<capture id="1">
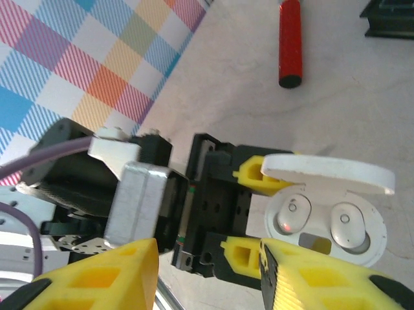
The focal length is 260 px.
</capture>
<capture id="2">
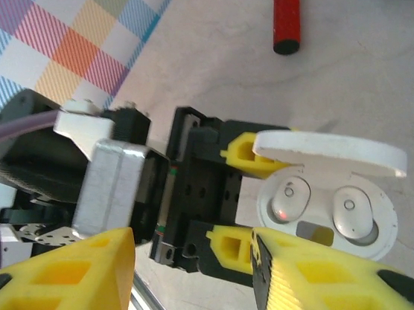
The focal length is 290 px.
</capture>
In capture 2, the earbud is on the right.
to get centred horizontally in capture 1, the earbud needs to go left.
